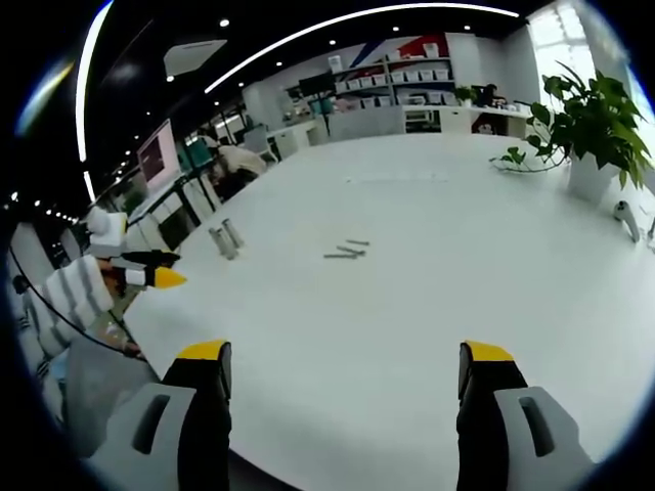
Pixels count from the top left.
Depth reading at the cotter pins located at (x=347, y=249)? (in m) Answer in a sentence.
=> Its depth is about 0.3 meters.
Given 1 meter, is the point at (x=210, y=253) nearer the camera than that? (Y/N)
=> Y
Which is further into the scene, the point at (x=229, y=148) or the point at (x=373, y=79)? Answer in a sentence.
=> The point at (x=373, y=79) is the more distant one.
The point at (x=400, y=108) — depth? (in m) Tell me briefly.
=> Approximately 0.9 meters.
